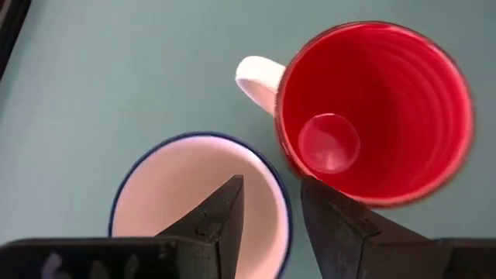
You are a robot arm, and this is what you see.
is the gripper left of the red mug at x=370, y=86?
(A) No (B) Yes
=> B
If someone slid the white mug at x=187, y=167 over to the red mug at x=370, y=86, would it travel up or down in the frame?
(A) down (B) up
=> B
In the photo, does the red mug at x=370, y=86 lie right or left of the white handle?
(A) left (B) right
=> B
Someone wants to drag the white mug at x=187, y=167 to the red mug at x=370, y=86. Do they drag it right or left in the picture?
(A) right (B) left
=> A
Toward the white mug at x=187, y=167, does the white handle need to move up or down in the image?
(A) down (B) up
=> A
Does 100 mm of forward motion undershoot the red mug at x=370, y=86, in terms of where the gripper's fingertips end up?
(A) No (B) Yes
=> A
